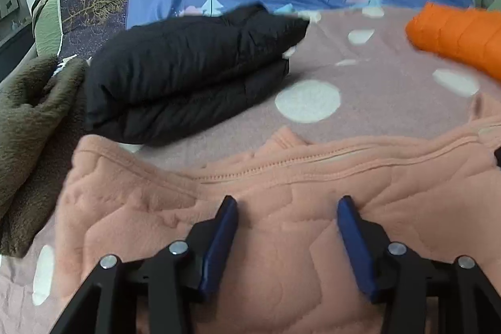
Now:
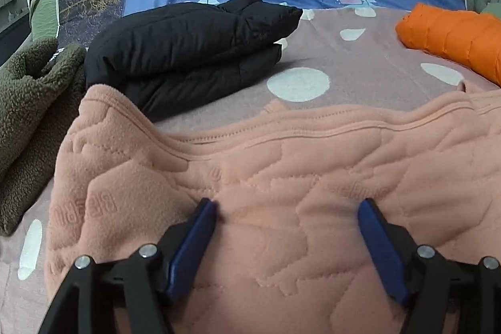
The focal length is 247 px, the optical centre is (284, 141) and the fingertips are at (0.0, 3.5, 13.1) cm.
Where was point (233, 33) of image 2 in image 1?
[237, 49]
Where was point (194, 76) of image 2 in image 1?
[198, 98]
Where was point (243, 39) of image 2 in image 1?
[248, 55]
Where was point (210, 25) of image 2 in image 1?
[212, 41]
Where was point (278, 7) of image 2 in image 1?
[283, 18]
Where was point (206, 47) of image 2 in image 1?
[208, 66]
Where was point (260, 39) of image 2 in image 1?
[265, 54]
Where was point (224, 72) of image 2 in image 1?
[229, 92]
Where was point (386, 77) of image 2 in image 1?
[399, 89]
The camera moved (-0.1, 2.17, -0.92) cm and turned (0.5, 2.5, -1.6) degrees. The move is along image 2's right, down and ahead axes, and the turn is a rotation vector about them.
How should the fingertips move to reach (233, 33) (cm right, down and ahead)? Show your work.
In image 1: (237, 49)
Lens distortion: too large to triangulate
Depth by eye ~ 22.7 cm
Right of the camera ~ -5.1 cm
Down from the camera ~ -10.8 cm
Offset = (right, down, depth) - fingertips = (-5.1, -10.8, 22.7) - (0.0, 3.5, 13.1) = (-5.1, -14.3, 9.6) cm
Would closing now pinch that exact spot? no
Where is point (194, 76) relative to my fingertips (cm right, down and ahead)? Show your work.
In image 1: (198, 98)
Lens distortion: too large to triangulate
Depth by eye ~ 21.7 cm
Right of the camera ~ -8.4 cm
Down from the camera ~ -6.1 cm
Offset = (right, down, depth) - fingertips = (-8.4, -6.1, 21.7) - (0.0, 3.5, 13.1) = (-8.4, -9.6, 8.6) cm
Would closing now pinch that exact spot? no
